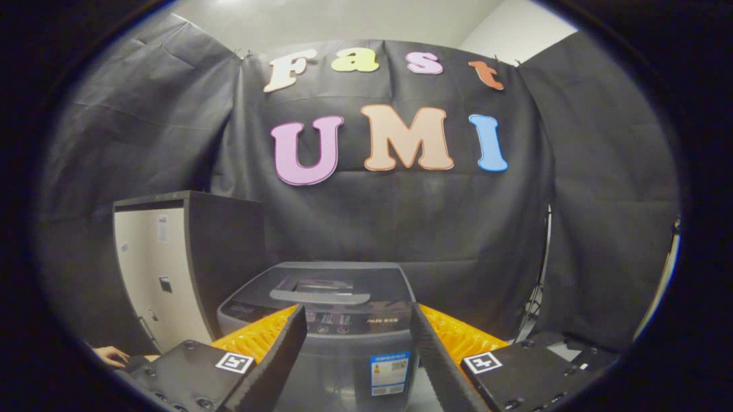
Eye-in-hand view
Q: Let me know the depth of the surface at x=441, y=141. (in centimeters) Reply in plain English.
A: 73.6 cm, roughly.
Q: Of the grey top-loading washing machine at x=328, y=334 and the surface at x=290, y=86, which is a longer way from the camera? Reply in plain English.
A: The surface at x=290, y=86, it's more distant.
Q: Report the depth value at the surface at x=347, y=91. (in centimeters) Reply in plain English.
A: Looks like 77.1 cm.
Q: Where along the depth axis is the surface at x=442, y=105, counting from the camera in centimeters? Reply in plain English.
A: 74.8 cm from the camera.
Q: The surface at x=282, y=188 — depth in centimeters? Reply in plain English.
A: 79.9 cm, roughly.
